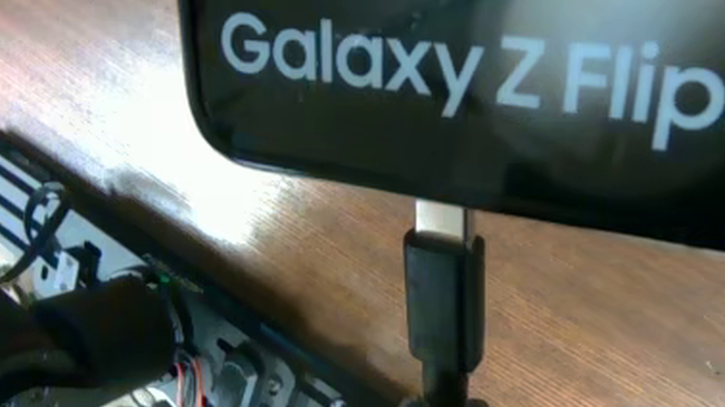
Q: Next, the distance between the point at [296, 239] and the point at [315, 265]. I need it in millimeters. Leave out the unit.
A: 19
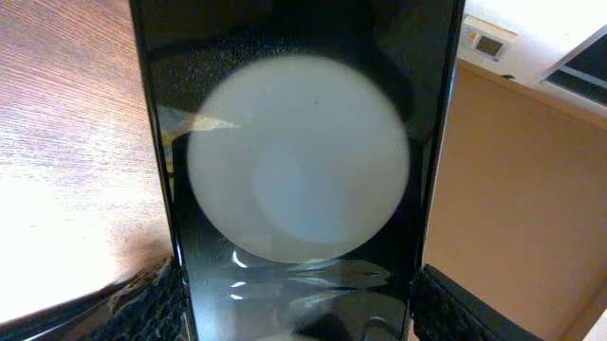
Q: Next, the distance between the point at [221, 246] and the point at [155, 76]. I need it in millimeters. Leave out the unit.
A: 48
